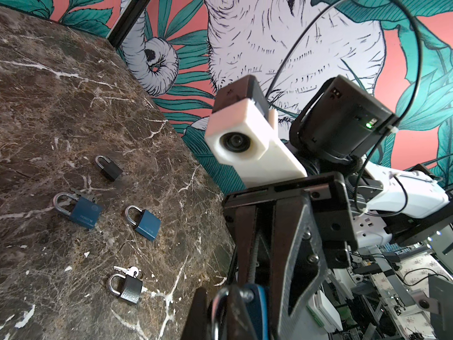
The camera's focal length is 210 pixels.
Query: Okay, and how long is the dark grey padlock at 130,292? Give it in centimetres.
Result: 5 centimetres
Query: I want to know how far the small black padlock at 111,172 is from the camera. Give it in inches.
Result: 15 inches
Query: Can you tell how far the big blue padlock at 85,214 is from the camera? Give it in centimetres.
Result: 31 centimetres
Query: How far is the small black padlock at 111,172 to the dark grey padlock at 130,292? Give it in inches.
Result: 8 inches
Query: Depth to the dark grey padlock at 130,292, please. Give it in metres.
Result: 0.30 metres
